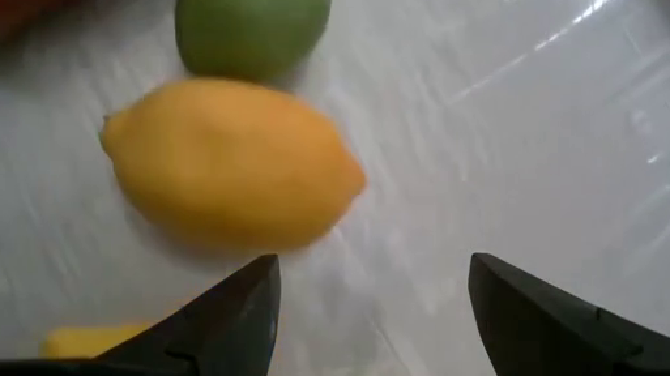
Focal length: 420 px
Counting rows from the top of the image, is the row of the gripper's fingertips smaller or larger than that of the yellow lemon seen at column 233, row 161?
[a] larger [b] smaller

a

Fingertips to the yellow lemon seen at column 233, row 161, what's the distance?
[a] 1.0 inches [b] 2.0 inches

b

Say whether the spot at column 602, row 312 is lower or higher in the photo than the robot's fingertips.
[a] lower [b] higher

a

